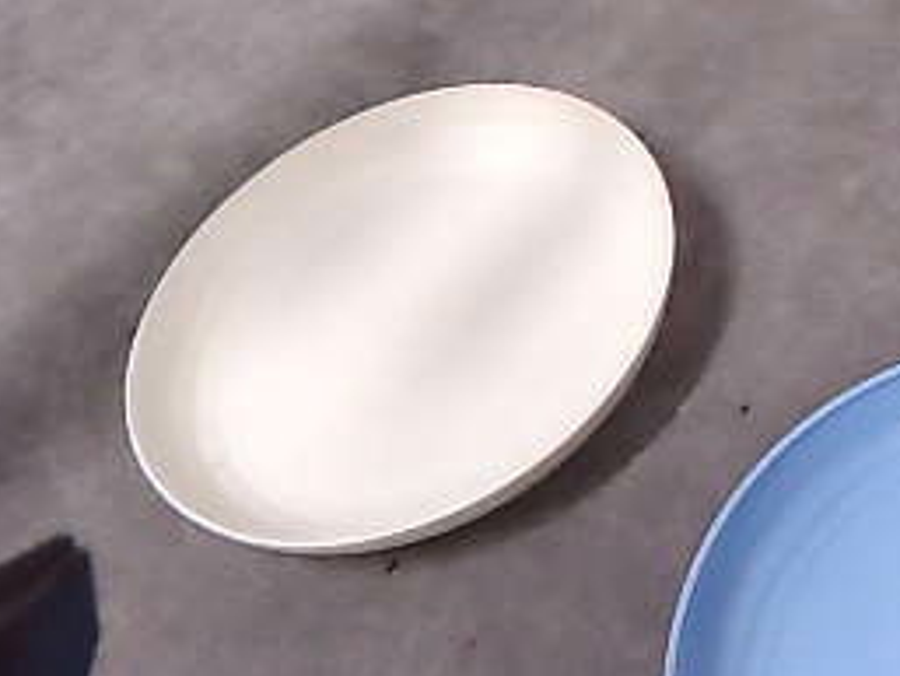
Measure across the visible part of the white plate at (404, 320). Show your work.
Real size ≈ 20.0 cm
Edge pixels: (156, 487), (654, 155)
Size in pixels = sqrt((654 - 156)^2 + (487 - 155)^2) = 599 px
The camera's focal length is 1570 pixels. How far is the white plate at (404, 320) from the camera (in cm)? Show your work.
Distance from the camera = focal length * real size / size in pixels = 1570 * 20.0 / 599 = 52.4 cm
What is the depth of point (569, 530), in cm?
48.8
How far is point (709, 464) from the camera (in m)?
0.49
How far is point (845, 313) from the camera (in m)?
0.51
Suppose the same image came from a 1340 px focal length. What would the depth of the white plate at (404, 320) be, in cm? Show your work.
Distance from the camera = focal length * real size / size in pixels = 1340 * 20.0 / 599 = 44.7 cm
